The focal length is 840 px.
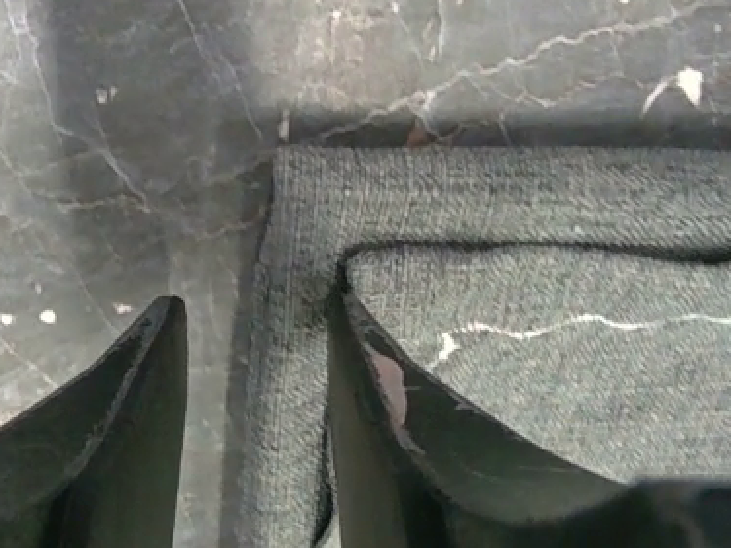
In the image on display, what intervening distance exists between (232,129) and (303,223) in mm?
20

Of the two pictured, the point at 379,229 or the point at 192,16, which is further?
the point at 379,229

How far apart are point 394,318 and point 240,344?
0.100 ft

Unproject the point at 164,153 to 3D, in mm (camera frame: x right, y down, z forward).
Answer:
(-34, -20, 138)

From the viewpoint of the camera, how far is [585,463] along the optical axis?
0.208 m

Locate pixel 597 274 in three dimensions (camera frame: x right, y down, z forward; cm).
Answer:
(4.2, 0.0, 16.3)

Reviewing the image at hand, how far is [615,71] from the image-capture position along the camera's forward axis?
0.153 meters

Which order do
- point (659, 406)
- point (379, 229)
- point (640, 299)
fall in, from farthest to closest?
point (659, 406) → point (640, 299) → point (379, 229)

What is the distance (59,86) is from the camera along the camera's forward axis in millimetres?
127

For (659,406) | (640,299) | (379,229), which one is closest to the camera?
(379,229)

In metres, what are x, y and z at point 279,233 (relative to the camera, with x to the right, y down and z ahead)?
(-0.015, -0.007, 0.145)

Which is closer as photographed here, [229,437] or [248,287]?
[248,287]

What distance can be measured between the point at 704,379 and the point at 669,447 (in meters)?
0.023

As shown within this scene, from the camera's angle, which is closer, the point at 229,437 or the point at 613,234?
the point at 613,234

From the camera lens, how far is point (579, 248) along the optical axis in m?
0.158

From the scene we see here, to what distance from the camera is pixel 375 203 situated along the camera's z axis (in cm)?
14.4

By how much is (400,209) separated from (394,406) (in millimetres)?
56

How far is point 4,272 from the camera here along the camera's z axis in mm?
142

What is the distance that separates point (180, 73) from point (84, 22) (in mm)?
17

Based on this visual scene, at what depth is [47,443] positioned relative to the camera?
3.27 inches

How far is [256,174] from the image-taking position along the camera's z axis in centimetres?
14.5

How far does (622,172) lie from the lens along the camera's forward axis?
0.153 metres
